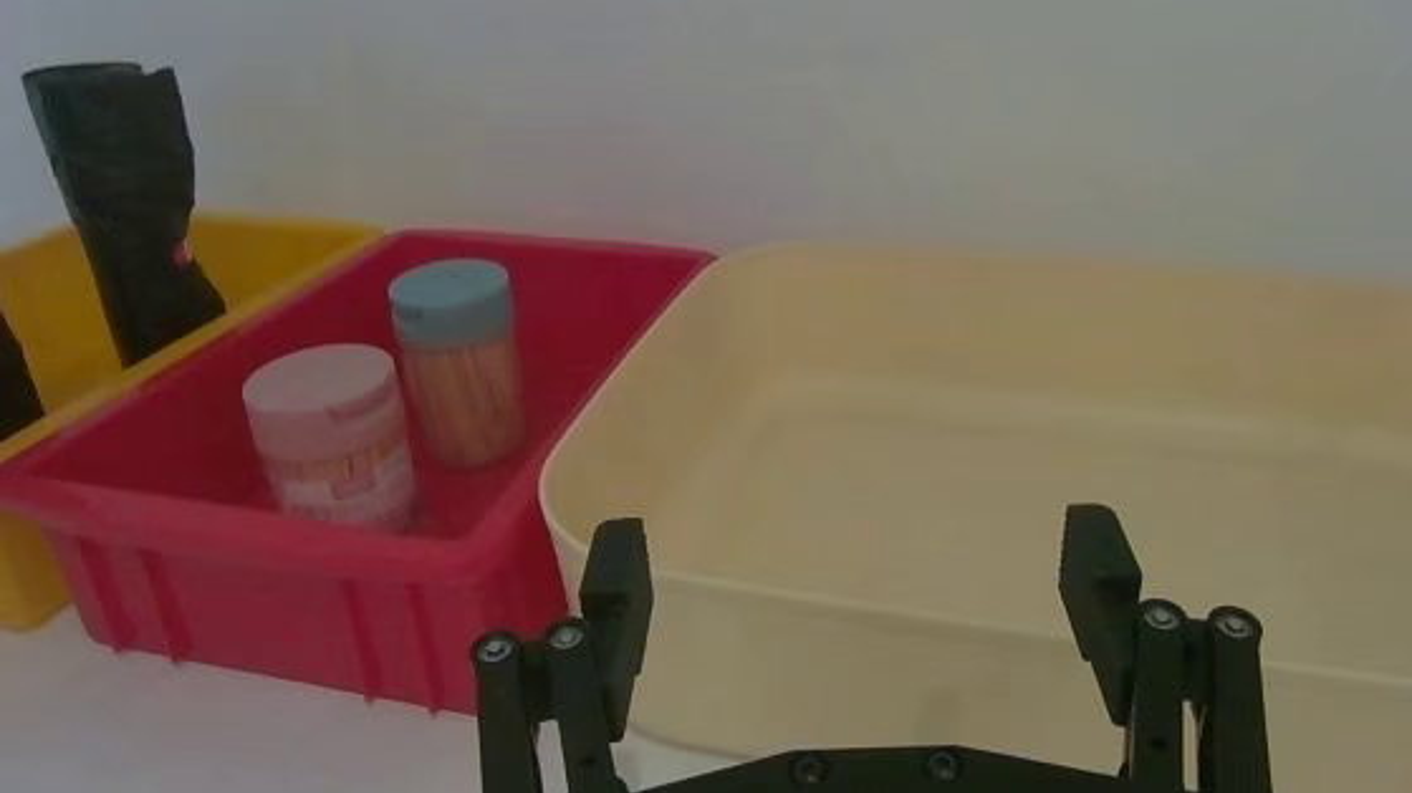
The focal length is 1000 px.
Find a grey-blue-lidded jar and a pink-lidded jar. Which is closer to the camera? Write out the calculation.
Grey-blue-lidded jar: pixel (450, 304), depth ≈ 40.4 cm
Pink-lidded jar: pixel (322, 405), depth ≈ 33.3 cm
Depths: 33.3 < 40.4
Closer to the camera: pink-lidded jar
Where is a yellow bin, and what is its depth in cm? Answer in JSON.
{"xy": [261, 261], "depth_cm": 53.6}
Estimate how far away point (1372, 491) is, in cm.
39.4
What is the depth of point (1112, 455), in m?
0.43
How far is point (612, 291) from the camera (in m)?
0.51
